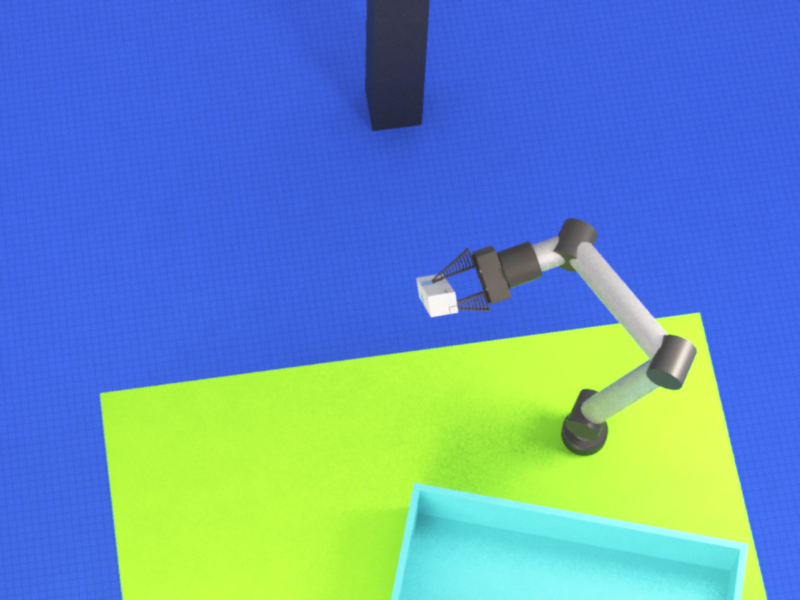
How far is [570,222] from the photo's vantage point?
4070mm

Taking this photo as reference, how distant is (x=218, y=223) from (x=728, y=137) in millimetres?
1196

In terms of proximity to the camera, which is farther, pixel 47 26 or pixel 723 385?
pixel 47 26

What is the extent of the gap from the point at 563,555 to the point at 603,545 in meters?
0.075

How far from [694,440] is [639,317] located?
1.546 ft

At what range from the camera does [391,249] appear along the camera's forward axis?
524.9 centimetres

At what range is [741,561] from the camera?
13.445ft

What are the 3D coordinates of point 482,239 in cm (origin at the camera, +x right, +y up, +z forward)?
(18.7, 13.7, 526.5)

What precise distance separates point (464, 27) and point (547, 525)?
1.694 m

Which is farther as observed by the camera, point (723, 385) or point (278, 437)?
point (723, 385)

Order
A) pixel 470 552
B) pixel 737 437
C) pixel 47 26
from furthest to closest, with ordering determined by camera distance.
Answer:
pixel 47 26 → pixel 737 437 → pixel 470 552

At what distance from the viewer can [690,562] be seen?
4.215m

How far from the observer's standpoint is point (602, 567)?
165.77 inches

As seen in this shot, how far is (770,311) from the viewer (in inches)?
204.87

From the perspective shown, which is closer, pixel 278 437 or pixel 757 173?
pixel 278 437

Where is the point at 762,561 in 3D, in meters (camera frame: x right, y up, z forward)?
(0.771, -0.556, 4.950)

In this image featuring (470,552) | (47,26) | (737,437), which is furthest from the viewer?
(47,26)

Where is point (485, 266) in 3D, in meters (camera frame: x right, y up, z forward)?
(0.149, 0.058, 4.044)

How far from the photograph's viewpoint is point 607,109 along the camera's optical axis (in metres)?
5.418

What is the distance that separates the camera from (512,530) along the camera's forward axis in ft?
13.900

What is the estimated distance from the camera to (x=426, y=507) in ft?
13.821

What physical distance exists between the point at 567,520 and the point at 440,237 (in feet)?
4.141

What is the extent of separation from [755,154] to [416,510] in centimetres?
161.5
